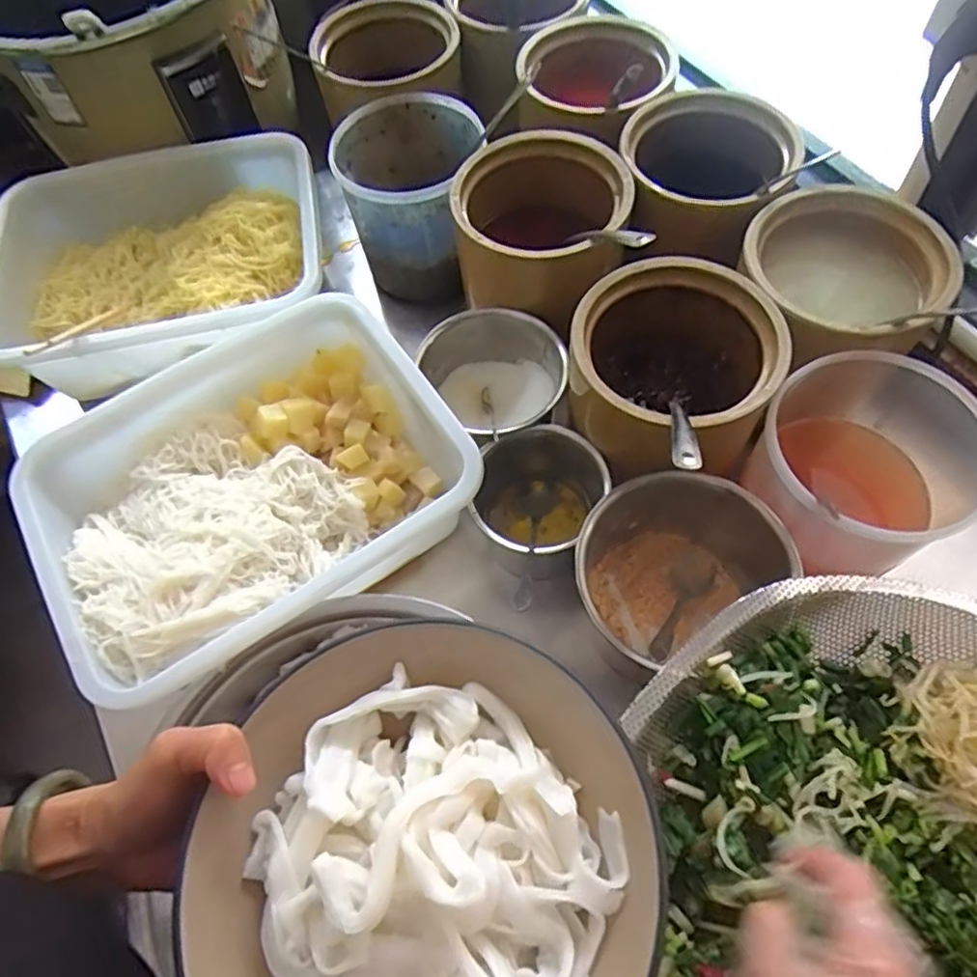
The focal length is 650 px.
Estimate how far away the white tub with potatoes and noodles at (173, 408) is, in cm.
56.7
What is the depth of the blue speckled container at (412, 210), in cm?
71.6
